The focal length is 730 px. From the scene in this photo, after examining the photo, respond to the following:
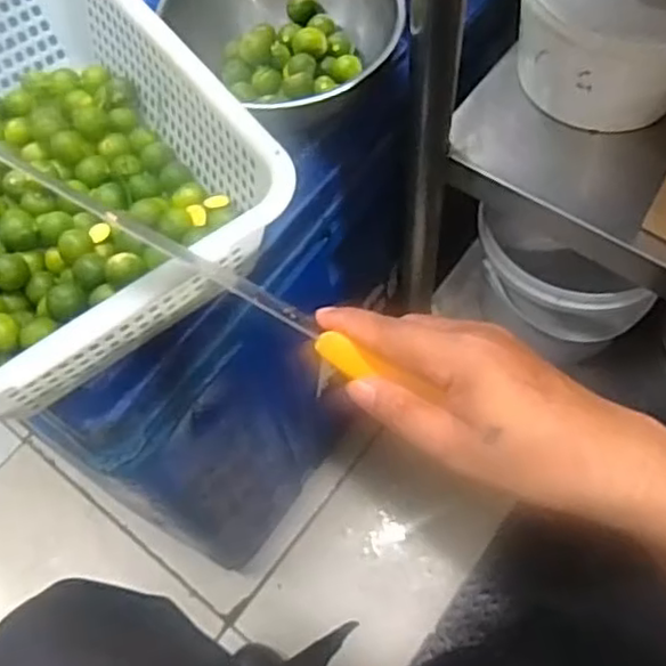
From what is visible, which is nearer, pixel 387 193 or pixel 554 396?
pixel 554 396

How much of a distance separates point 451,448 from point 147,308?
216 mm

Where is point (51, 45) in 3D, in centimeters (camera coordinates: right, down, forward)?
(-23.8, -24.4, 60.8)

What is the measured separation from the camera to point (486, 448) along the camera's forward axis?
0.32 metres

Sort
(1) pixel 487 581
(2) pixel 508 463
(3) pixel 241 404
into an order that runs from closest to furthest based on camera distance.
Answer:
(2) pixel 508 463 → (3) pixel 241 404 → (1) pixel 487 581

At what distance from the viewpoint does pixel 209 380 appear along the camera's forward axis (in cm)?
57.0

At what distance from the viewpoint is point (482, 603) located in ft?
3.01

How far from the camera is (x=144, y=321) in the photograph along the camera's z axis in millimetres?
461

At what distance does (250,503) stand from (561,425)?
1.787 feet

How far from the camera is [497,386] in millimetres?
320

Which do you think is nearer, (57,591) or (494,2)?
(57,591)

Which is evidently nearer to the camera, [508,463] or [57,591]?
[508,463]

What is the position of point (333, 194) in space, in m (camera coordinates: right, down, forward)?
(0.000, -0.114, 0.592)

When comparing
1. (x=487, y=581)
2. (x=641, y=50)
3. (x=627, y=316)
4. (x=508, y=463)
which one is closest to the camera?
(x=508, y=463)

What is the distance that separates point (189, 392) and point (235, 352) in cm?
5.0

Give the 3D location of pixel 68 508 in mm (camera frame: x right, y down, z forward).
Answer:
(-362, 239, 1024)

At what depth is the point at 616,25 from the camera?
1.732ft

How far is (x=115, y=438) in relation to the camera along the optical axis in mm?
509

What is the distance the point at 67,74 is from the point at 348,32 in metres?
0.24

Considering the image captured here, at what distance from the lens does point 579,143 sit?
2.157ft

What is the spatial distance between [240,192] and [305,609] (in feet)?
2.06

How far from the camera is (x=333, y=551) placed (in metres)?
0.99

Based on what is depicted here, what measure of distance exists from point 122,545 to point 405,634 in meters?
0.39
